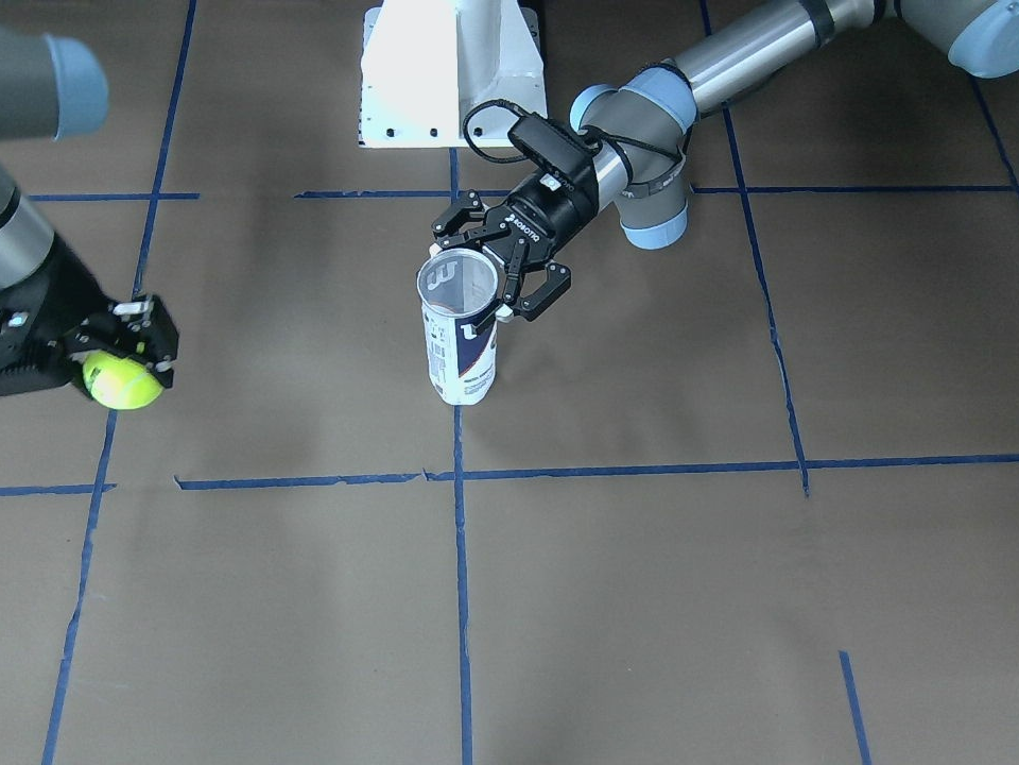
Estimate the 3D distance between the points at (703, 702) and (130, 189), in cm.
93.9
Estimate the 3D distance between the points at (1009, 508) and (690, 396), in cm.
38.2
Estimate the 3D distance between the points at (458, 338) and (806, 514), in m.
0.450
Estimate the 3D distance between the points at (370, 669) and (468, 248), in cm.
43.7
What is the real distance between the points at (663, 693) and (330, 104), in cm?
88.2
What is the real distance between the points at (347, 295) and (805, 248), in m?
0.608
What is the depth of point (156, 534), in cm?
79.0
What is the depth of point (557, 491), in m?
0.831
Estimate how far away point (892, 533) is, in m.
0.828
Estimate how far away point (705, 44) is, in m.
0.857
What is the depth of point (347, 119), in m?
1.032
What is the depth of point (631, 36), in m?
1.128
